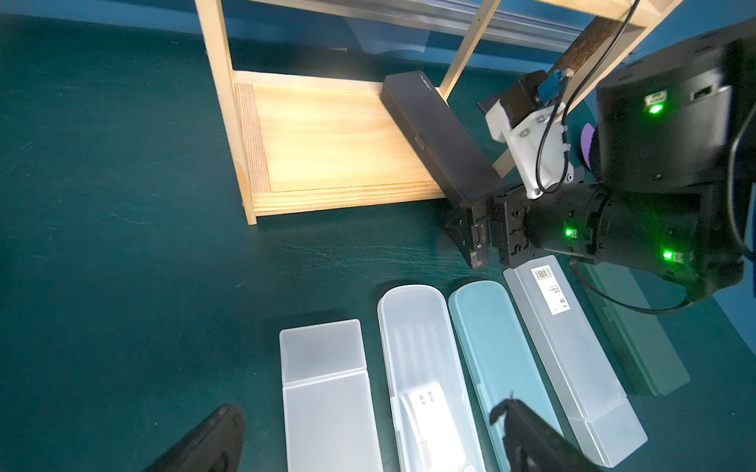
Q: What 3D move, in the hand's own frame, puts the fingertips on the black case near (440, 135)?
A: right: 3.2 inches, then up: 2.4 inches, then forward: 11.4 inches
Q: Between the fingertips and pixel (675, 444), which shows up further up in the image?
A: the fingertips
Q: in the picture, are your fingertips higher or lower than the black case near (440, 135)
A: lower
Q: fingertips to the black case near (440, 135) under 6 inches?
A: no
